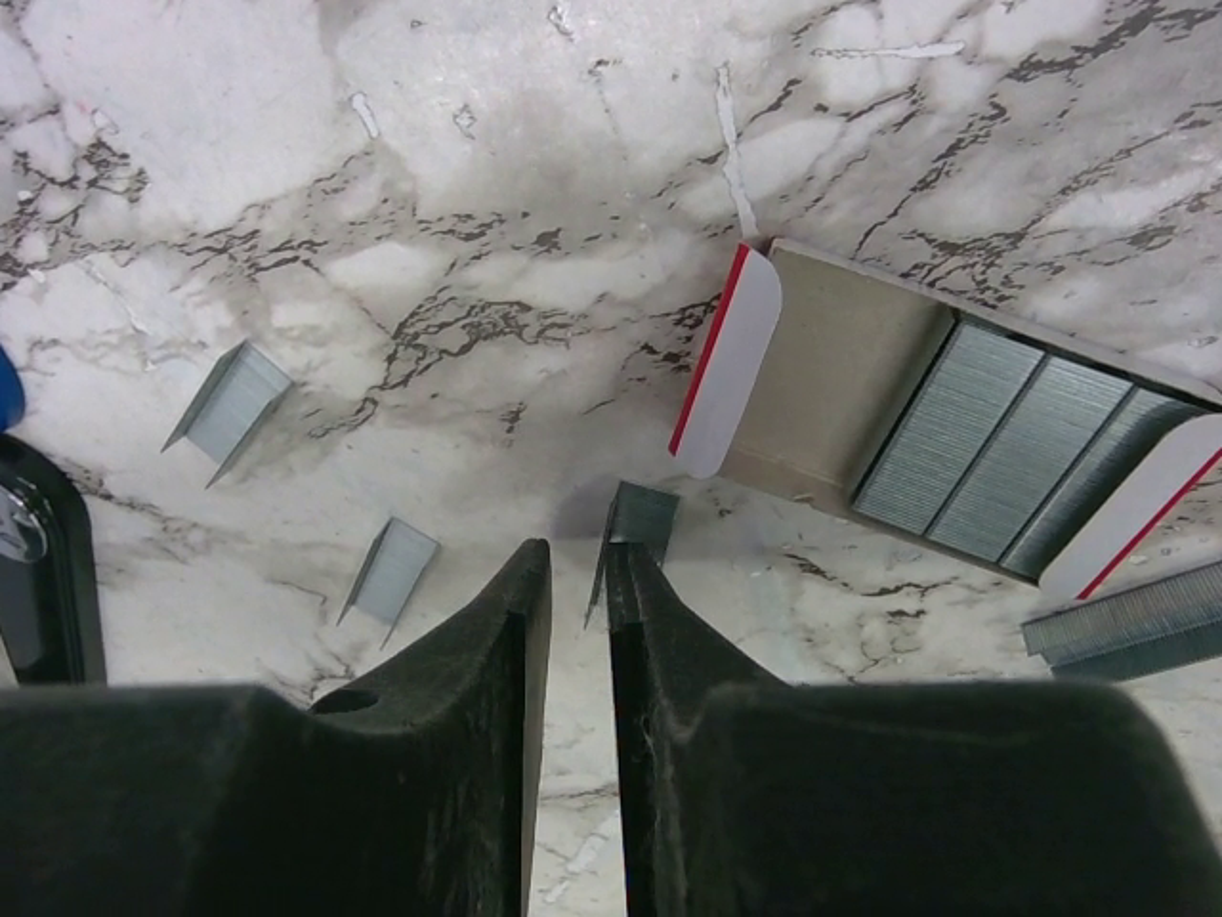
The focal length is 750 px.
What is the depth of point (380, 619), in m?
0.19
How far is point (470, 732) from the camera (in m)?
0.06
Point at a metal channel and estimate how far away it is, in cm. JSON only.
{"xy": [982, 371], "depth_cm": 10.7}
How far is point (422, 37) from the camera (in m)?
0.11
